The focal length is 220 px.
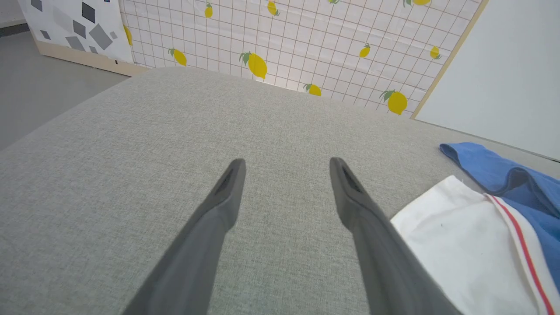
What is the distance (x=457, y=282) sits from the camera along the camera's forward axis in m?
0.15

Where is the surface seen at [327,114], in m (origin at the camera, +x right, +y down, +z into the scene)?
(0.073, -0.053, 0.323)

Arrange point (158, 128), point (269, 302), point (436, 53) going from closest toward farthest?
point (269, 302) → point (158, 128) → point (436, 53)

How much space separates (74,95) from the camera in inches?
32.20

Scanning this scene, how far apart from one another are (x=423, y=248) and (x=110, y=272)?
0.23m

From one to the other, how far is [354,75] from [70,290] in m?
0.87

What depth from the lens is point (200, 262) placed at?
2.41 inches

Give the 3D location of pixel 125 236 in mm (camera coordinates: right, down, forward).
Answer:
(-106, 61, 143)

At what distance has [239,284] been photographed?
134 mm

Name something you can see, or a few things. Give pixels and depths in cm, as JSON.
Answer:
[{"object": "garment", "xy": [463, 258], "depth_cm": 16.7}, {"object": "lemon-printed panel", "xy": [306, 39], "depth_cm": 75.1}]

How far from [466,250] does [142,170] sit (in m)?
0.29

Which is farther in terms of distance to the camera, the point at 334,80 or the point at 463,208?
the point at 334,80

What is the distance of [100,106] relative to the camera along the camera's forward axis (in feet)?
0.85

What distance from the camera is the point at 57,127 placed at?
224 millimetres

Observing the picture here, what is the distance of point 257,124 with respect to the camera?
0.26 m

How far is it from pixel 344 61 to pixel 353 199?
0.81 meters

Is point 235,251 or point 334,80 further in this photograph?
point 334,80

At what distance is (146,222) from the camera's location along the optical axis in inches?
6.01
